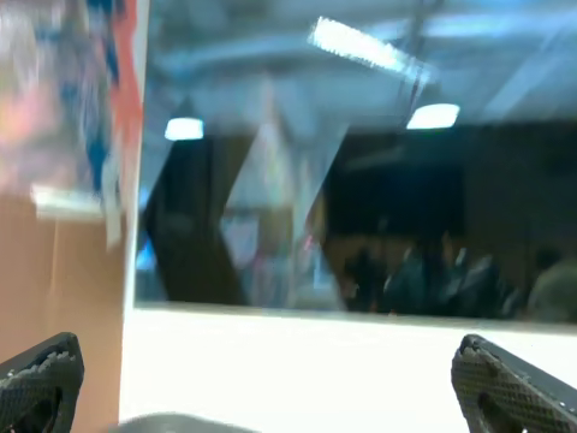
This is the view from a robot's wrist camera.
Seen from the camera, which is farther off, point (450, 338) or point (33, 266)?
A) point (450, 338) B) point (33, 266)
A)
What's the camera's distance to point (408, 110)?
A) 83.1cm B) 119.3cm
A)
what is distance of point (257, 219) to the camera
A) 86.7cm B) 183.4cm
A)
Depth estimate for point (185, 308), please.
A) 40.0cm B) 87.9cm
B)
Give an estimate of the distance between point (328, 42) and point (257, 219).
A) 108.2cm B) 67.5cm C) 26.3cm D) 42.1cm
D)
